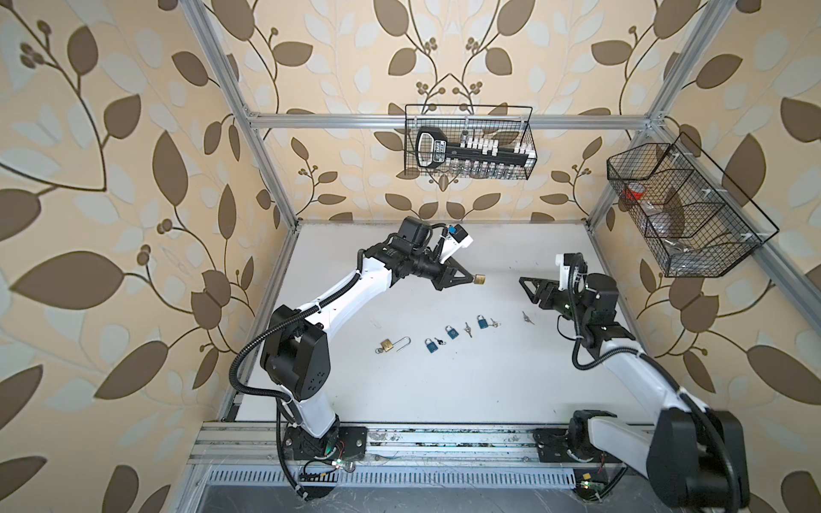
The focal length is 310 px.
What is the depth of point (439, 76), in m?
0.86
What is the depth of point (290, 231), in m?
1.27
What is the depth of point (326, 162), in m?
1.08
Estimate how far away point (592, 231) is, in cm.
126.9
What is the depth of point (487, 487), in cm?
70.1
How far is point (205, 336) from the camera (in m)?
0.80
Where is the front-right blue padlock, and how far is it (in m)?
(482, 323), 0.951 m
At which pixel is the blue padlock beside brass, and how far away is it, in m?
(432, 347), 0.904 m
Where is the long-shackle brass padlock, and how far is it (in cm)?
(386, 345), 90.6 cm
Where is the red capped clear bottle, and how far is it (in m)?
(633, 191), 0.893 m
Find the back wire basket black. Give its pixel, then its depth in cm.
(479, 142), 83.1 cm
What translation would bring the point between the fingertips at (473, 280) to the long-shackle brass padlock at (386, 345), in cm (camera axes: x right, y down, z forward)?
-22.6, 20.0, 14.0
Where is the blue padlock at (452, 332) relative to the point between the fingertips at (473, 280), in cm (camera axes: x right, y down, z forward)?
-3.6, 16.9, 16.6
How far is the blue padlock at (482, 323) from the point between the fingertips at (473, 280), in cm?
24.4
